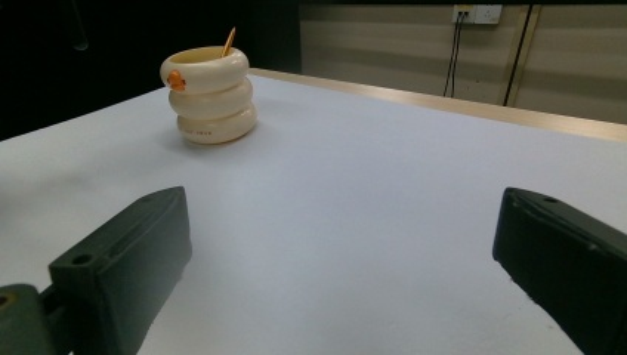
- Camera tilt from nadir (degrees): 56
